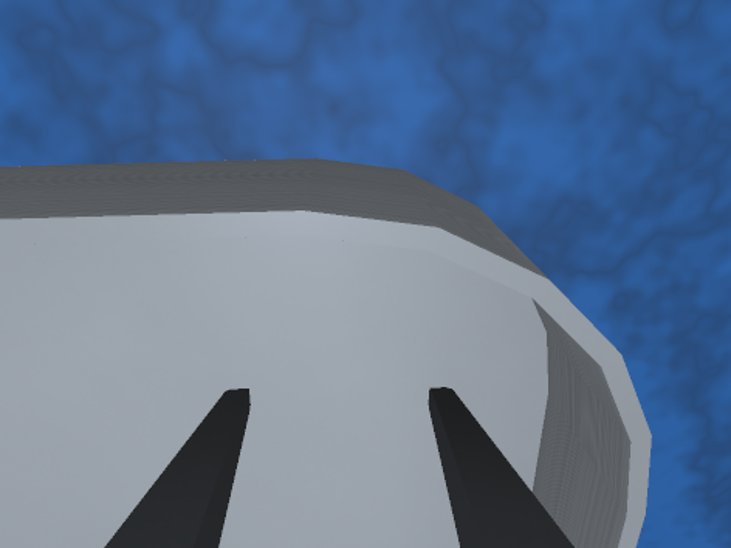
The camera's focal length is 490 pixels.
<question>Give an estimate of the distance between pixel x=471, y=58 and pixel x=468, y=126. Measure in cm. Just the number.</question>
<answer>1.1</answer>
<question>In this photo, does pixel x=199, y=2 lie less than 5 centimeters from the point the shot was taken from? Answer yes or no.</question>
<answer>No</answer>
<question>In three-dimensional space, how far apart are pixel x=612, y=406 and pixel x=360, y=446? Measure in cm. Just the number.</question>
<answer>5.8</answer>
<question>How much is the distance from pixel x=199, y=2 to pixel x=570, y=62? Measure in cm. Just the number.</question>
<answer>6.2</answer>
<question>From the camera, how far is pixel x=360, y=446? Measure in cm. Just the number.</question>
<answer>11.2</answer>
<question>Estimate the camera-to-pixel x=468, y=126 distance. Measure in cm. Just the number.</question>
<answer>8.8</answer>
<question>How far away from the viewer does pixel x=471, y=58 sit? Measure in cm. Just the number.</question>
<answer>8.4</answer>
